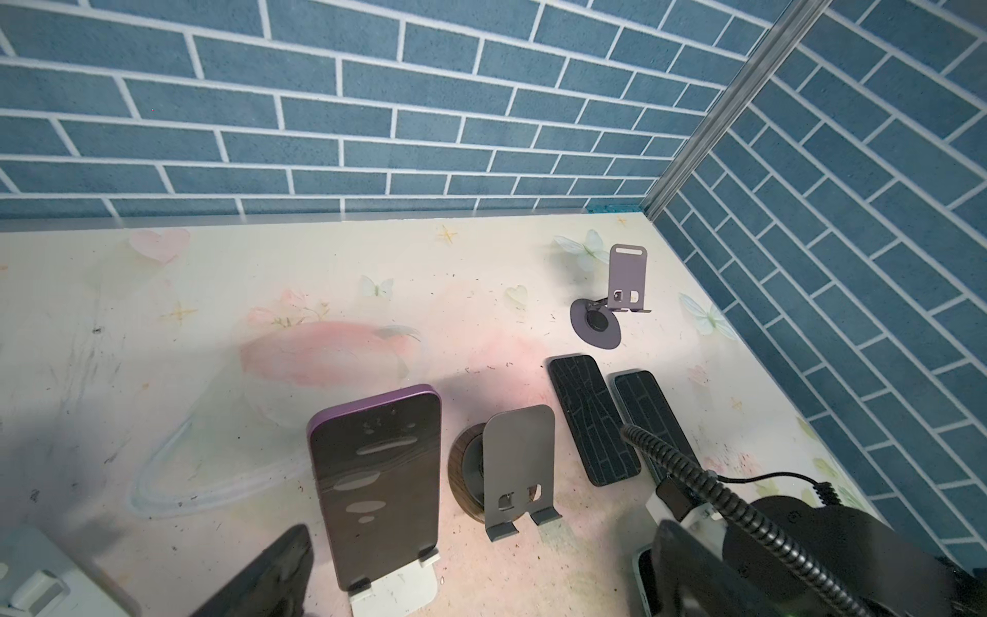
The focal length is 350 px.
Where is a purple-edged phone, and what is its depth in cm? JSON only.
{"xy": [371, 438], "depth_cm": 18.5}
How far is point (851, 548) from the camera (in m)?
0.15
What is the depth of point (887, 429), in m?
0.50
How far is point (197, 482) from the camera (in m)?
0.28
